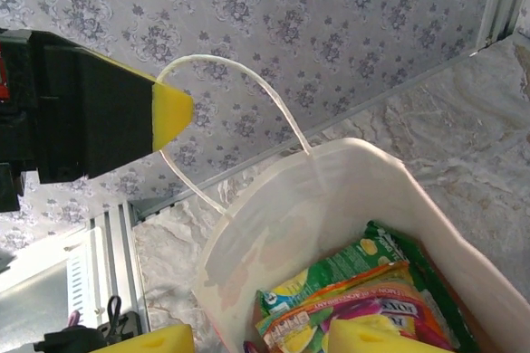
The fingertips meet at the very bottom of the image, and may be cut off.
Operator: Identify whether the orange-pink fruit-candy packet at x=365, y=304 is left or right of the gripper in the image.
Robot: Right
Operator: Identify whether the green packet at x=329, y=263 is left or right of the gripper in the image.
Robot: Right
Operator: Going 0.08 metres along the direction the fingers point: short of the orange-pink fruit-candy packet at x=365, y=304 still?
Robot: Yes
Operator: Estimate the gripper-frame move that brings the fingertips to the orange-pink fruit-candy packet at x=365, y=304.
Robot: 0.079 metres to the right, 0.105 metres down, 0.134 metres forward
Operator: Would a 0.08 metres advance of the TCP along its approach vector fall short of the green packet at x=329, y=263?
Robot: Yes
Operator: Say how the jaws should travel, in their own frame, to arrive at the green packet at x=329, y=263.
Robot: 0.064 metres to the right, 0.111 metres down, 0.195 metres forward
